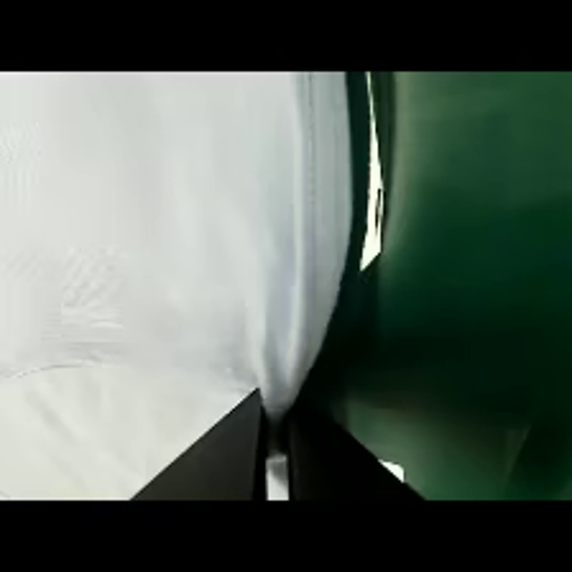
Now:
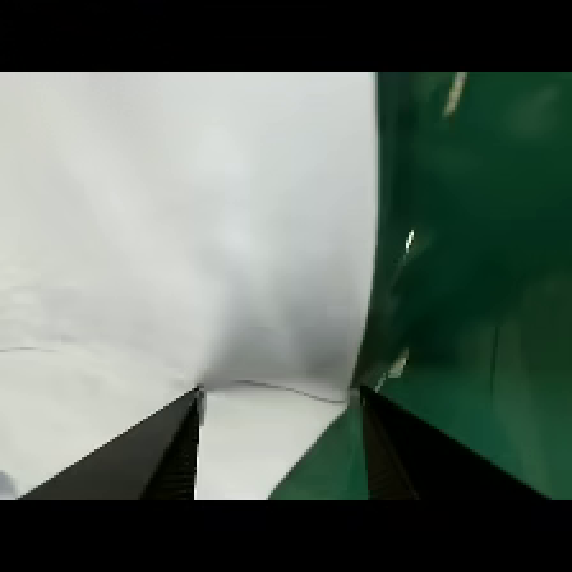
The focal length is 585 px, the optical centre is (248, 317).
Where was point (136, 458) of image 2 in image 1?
on the gripper
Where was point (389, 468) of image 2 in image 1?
on the gripper
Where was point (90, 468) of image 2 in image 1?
on the gripper
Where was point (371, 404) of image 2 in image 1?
on the gripper
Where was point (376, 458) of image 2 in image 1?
on the gripper
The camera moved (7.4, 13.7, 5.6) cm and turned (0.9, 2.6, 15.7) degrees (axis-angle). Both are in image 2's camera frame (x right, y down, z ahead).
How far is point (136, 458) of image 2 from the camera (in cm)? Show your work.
In image 1: it moves with the camera, so can't triangulate
Depth ≈ 11.9 cm
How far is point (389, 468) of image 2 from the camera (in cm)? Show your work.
In image 1: it moves with the camera, so can't triangulate
Depth ≈ 14.0 cm
